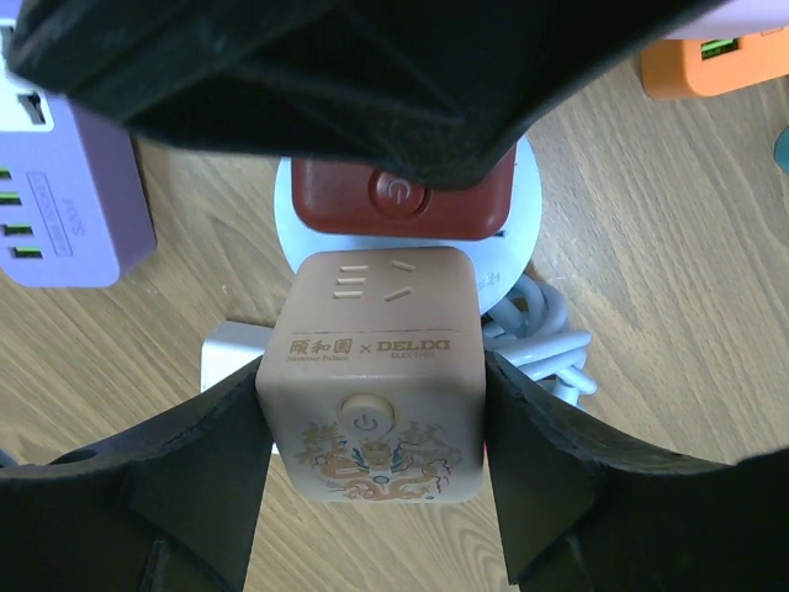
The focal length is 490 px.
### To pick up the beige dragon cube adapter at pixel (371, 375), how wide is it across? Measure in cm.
5.4 cm

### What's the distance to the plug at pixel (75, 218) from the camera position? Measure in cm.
18.2 cm

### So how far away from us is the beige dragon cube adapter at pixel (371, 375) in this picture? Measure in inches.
4.4 in

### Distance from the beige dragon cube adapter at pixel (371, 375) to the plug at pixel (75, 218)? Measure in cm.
14.4 cm

